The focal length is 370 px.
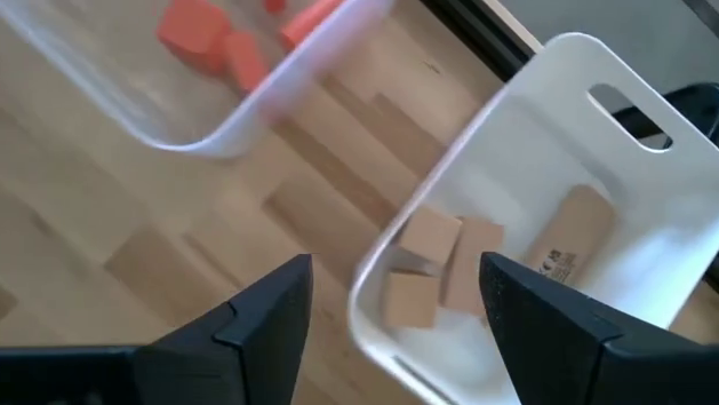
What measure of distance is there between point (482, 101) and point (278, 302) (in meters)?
0.240

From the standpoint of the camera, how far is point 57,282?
0.226m

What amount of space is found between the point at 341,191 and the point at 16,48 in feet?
0.726

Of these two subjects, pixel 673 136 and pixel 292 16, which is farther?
pixel 292 16

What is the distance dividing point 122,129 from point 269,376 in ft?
0.749

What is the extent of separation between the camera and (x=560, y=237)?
10.14 inches

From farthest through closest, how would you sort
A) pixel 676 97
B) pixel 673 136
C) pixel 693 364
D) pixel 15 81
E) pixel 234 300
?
pixel 676 97 > pixel 15 81 > pixel 673 136 > pixel 234 300 > pixel 693 364

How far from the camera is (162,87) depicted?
242 millimetres

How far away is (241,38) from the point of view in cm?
18.8

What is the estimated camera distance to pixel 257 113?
7.71 inches

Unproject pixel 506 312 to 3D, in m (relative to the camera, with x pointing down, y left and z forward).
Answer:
(0.027, -0.035, 0.088)

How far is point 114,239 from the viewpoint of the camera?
0.232 metres

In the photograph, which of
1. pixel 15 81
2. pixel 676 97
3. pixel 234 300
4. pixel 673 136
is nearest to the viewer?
pixel 234 300

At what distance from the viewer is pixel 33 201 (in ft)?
0.746

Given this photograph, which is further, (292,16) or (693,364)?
(292,16)

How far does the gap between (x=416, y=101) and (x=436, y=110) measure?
0.051 ft

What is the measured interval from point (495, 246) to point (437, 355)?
0.084m

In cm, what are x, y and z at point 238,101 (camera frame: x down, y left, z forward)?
(-6.7, 8.0, 24.7)

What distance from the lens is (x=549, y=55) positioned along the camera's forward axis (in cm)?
19.9

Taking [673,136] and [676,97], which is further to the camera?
[676,97]

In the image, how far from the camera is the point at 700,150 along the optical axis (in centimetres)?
20.1

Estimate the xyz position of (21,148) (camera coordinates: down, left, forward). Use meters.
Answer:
(-0.033, 0.209, 0.229)

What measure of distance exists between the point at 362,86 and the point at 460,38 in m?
0.082
